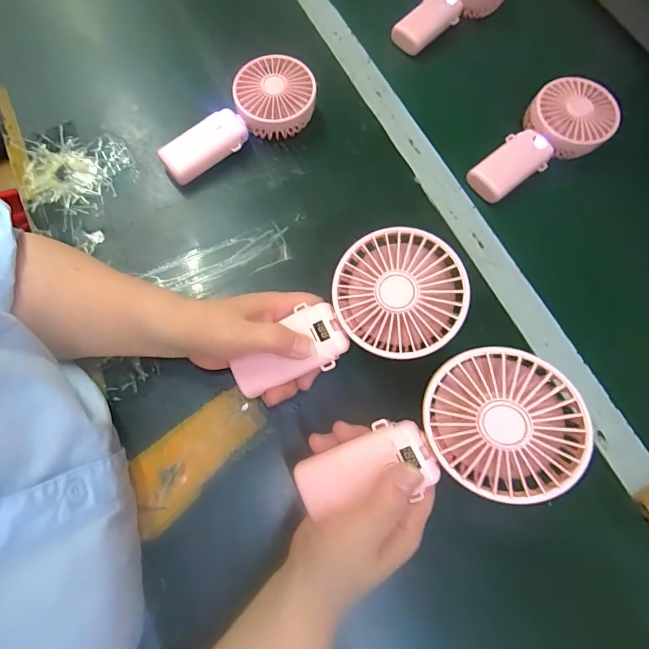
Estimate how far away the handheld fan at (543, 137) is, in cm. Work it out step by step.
Edges: (466, 177), (615, 98)
True span ≈ 18.7 cm
Span in pixels = sqrt((615 - 466)^2 + (177 - 98)^2) = 169 px
Focal length ≈ 400 px
Distance = focal length * true span / span in pixels = 400 * 18.7 / 169 = 44.3 cm
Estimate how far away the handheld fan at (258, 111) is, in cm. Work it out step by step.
Edges: (157, 154), (316, 80)
True span ≈ 18.9 cm
Span in pixels = sqrt((316 - 157)^2 + (154 - 80)^2) = 175 px
Distance = focal length * true span / span in pixels = 400 * 18.9 / 175 = 43.2 cm
